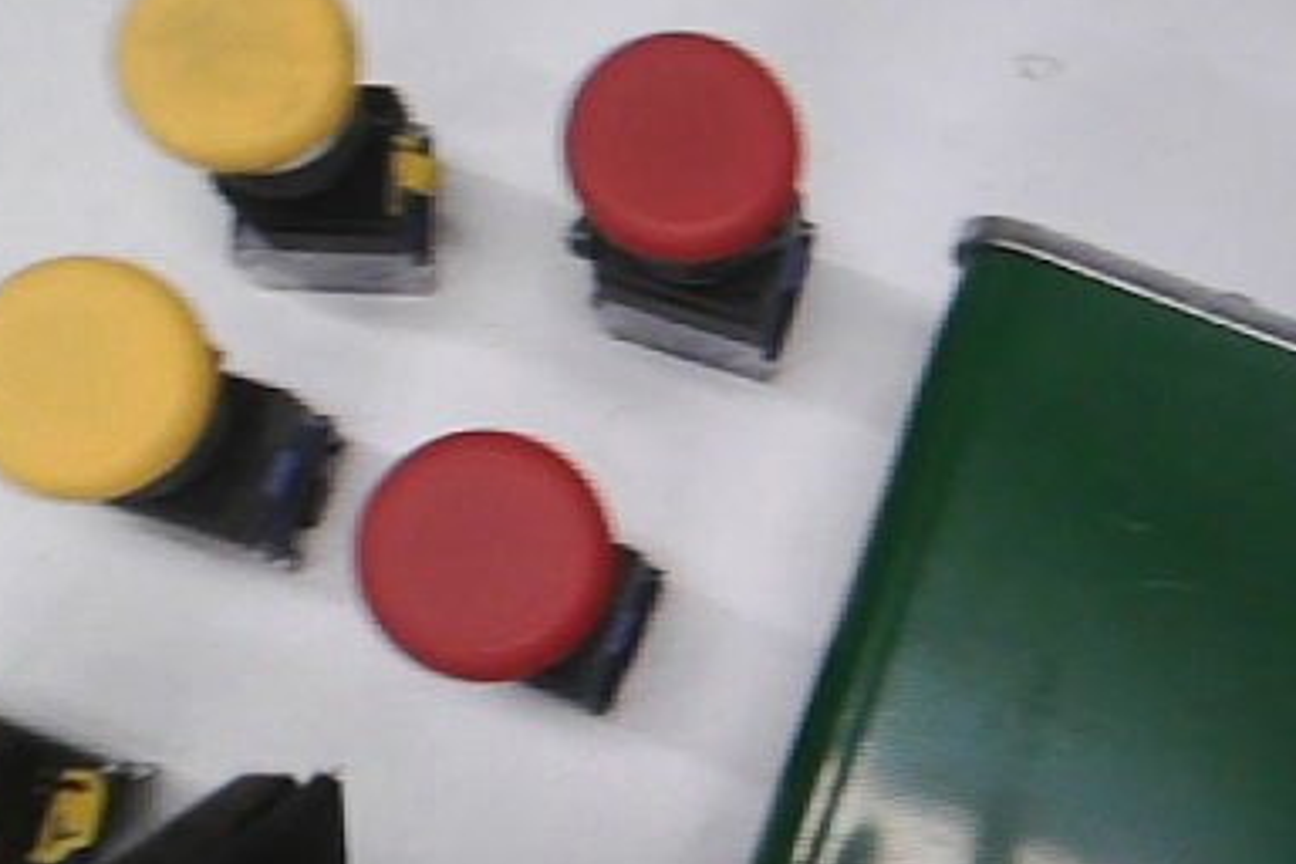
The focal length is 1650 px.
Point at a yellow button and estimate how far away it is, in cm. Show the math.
Position in the image: (234, 42)
Endpoints: (119, 59), (356, 59)
Span in pixels = 356 - 119 = 237 px
Real span ≈ 3.6 cm
Distance from the camera = focal length * real span / span in pixels = 1650 * 3.6 / 237 = 25.1 cm
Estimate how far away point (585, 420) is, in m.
0.324
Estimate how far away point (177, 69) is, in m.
0.258
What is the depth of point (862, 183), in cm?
33.8
